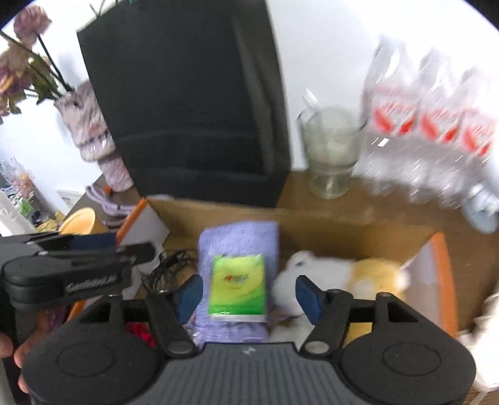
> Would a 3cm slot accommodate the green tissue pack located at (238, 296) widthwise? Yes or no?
no
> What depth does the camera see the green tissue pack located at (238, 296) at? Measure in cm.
Depth: 19.7cm.
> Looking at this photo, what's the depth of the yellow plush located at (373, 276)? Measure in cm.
The camera is 16.8cm from the yellow plush located at (373, 276).
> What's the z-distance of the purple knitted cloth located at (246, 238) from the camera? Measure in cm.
The camera is 23.0cm from the purple knitted cloth located at (246, 238).
